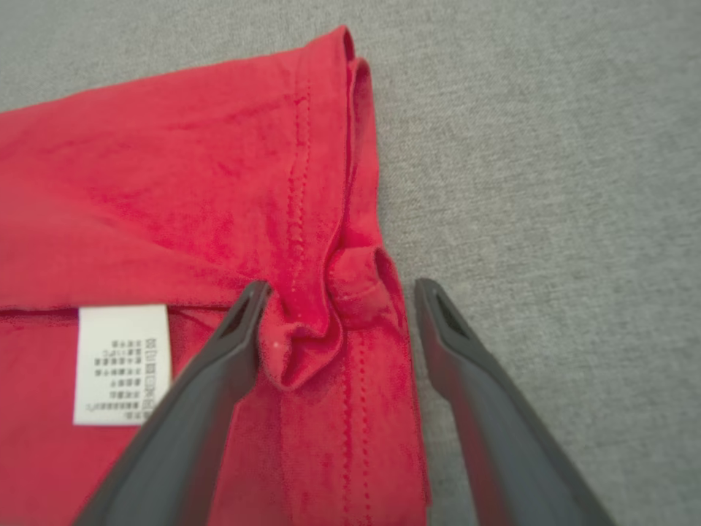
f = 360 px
Between the spot at column 193, row 150 and the spot at column 319, row 236, which is at greater depth?
=> the spot at column 193, row 150
Is it the spot at column 74, row 390 or the spot at column 187, row 180 that's farther from the camera?
=> the spot at column 187, row 180
the depth at the spot at column 540, row 159?
=> 11.3 centimetres
How far off is the spot at column 303, row 77 from whoever took this picture?
=> 12.9 centimetres
How far is the spot at column 193, row 150 away from the spot at column 540, row 159?
=> 11.9 centimetres
how far is the spot at column 74, row 390 from the spot at column 303, row 77 in real life
=> 13.0 centimetres
What depth would a depth sensor at the camera report for the spot at column 205, row 176?
=> 12.7 centimetres
